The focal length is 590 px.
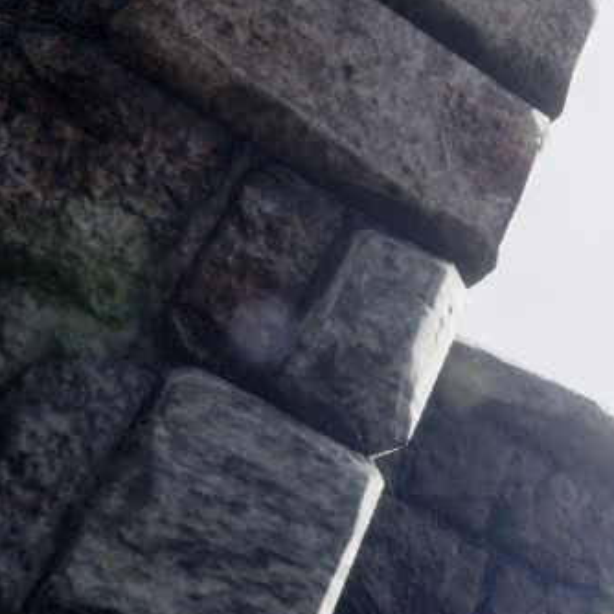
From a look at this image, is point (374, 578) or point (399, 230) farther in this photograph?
point (374, 578)

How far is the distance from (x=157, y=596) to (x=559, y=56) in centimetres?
122

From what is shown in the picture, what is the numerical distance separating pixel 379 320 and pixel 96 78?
588 mm

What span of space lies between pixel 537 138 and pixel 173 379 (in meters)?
0.80

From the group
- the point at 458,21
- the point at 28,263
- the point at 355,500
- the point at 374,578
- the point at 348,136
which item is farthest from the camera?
the point at 374,578

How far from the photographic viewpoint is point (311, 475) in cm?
81

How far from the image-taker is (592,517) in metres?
2.09

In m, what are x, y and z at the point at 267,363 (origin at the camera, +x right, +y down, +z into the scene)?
(-0.05, 0.09, 0.89)

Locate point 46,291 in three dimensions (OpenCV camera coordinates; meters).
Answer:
(-0.35, -0.02, 0.87)

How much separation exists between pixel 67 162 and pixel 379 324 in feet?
1.71

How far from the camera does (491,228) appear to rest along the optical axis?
1.01 meters

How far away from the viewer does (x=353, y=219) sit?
40.1 inches

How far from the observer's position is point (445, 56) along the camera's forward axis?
113 cm

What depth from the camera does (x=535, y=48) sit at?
1194 mm

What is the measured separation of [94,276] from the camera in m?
0.89

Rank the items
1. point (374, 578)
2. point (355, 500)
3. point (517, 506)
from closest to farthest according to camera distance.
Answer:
point (355, 500) < point (374, 578) < point (517, 506)

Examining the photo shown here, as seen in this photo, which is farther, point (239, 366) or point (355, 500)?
point (239, 366)

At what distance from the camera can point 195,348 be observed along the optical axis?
880 millimetres

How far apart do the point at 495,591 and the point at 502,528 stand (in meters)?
0.22

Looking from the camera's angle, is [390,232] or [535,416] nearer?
[390,232]

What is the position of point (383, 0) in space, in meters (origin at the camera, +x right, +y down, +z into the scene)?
(0.15, -0.58, 1.18)

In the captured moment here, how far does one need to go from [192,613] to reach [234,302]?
435 millimetres

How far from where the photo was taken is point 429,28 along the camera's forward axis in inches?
46.6
